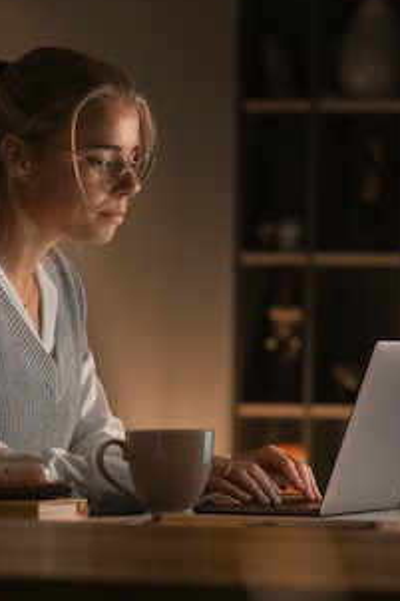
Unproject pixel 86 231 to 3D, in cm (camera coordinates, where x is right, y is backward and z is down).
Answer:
(-17, -259, -10)

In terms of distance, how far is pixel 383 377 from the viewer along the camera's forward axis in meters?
1.91

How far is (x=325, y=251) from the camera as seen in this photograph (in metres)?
5.42

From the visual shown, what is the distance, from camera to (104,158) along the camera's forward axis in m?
2.58

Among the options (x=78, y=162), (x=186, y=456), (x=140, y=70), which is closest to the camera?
(x=186, y=456)

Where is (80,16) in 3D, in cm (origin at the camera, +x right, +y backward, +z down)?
(-34, -500, -80)

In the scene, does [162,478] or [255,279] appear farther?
[255,279]

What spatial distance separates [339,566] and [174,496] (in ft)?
3.67

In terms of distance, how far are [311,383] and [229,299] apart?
392mm

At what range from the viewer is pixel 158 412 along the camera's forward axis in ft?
17.7

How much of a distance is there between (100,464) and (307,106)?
3.50 meters

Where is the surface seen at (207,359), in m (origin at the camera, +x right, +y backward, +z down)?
(0.02, -5.50, 0.18)

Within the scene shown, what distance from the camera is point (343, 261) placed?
17.5ft

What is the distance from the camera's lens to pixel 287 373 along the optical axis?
212 inches

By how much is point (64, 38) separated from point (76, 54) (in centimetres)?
236

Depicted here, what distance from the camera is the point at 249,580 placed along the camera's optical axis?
766 mm

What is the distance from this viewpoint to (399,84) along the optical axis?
17.5 feet

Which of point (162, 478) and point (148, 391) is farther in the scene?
point (148, 391)

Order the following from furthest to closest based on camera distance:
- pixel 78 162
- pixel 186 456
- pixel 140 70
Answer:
pixel 140 70 → pixel 78 162 → pixel 186 456

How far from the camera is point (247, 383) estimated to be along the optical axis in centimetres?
542

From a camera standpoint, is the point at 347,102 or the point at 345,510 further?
the point at 347,102

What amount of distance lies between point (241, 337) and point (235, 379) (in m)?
0.14

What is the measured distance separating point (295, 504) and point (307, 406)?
3.14 m
